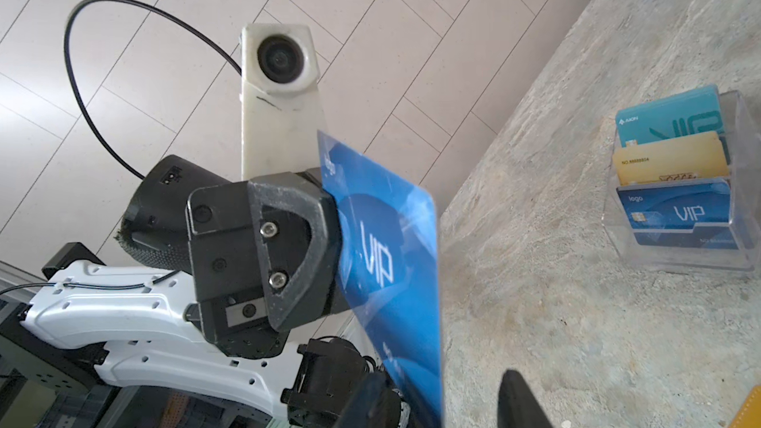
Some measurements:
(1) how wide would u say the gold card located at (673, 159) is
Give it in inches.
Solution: ~1.3 inches
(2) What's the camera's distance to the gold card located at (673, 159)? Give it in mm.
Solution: ~320 millimetres
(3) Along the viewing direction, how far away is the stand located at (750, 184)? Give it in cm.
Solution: ~28.4 centimetres
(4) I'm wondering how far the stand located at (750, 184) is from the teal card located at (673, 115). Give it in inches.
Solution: ~3.0 inches
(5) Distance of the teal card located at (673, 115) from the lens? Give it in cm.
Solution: ~32.9 centimetres
